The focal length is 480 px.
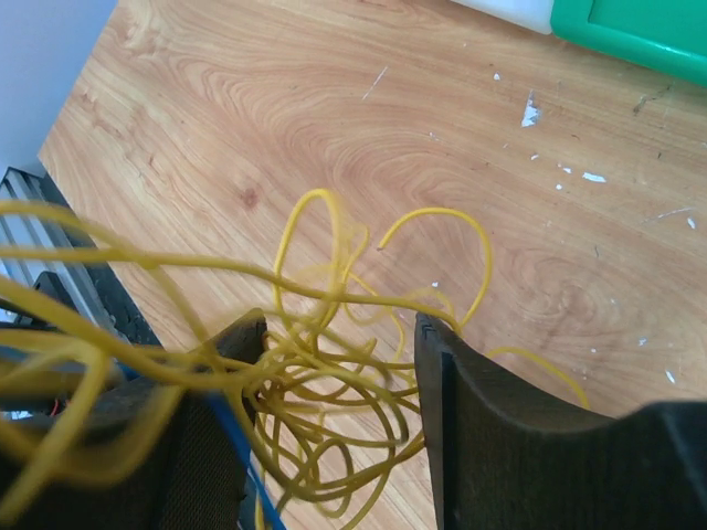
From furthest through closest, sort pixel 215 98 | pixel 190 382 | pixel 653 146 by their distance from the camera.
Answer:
pixel 215 98, pixel 653 146, pixel 190 382

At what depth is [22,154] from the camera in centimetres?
55.1

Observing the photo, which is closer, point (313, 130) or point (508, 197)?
point (508, 197)

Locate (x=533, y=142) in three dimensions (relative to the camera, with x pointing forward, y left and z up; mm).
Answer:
(205, -78, 53)

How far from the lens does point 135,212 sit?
1.237ft

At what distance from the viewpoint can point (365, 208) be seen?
0.248 m

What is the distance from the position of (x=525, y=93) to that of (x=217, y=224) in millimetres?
203

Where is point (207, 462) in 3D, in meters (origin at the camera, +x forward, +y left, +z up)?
(0.087, 0.027, -0.036)

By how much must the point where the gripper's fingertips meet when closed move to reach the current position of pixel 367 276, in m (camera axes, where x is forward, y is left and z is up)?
(0.089, -0.010, 0.013)

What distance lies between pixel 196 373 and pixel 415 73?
20.9cm

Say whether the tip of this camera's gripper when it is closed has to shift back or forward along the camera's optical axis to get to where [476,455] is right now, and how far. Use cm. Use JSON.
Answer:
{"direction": "back", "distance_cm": 8.3}

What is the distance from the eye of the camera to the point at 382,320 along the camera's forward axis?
227mm

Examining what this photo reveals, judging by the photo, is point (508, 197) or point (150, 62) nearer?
point (508, 197)

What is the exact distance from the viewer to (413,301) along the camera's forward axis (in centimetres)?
21.6

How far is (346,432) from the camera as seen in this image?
0.733 feet

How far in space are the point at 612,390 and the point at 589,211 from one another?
68mm

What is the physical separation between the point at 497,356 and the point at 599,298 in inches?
1.76

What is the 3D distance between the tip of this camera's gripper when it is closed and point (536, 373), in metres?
0.085

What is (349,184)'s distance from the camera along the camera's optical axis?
0.258m

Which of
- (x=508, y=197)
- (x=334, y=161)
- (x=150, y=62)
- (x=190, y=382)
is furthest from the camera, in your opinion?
(x=150, y=62)

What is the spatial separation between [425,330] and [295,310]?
14.2 centimetres

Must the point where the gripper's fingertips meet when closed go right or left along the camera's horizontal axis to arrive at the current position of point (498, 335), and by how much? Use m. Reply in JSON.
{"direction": "right", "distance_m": 0.063}

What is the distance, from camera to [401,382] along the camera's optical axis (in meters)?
0.215

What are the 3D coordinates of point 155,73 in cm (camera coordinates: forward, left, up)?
(41.1, 17.2, 16.6)

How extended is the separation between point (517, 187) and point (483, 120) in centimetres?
3.9

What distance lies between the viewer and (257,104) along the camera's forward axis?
1.048ft

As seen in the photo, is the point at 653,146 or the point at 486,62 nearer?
the point at 653,146
